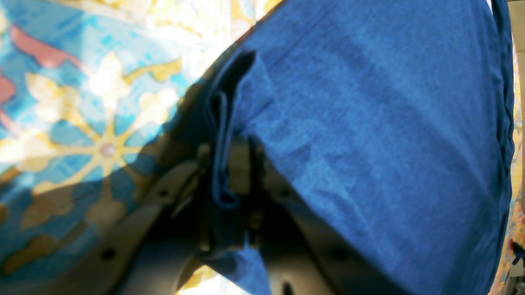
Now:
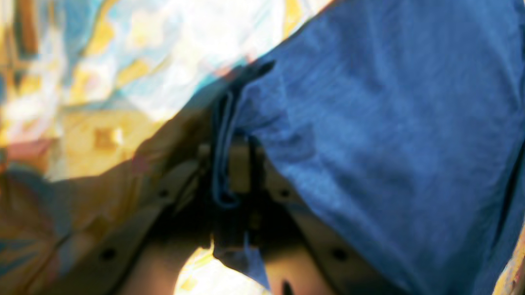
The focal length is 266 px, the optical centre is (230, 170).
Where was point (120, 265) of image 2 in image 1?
on the gripper
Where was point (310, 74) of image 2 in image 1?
hidden
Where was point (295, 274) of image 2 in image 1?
on the gripper
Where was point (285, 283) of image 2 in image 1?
on the gripper
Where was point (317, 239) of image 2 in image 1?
on the gripper
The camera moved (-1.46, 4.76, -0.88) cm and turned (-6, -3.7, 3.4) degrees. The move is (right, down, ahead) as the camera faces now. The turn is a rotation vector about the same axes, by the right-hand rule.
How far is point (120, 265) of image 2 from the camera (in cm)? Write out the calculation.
Same point in image 1: it moves with the camera, so can't triangulate
Depth by eye ≈ 6.0 cm
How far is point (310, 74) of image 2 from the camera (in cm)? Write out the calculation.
Same point in image 1: hidden, so can't triangulate
Depth by eye ≈ 14.3 cm
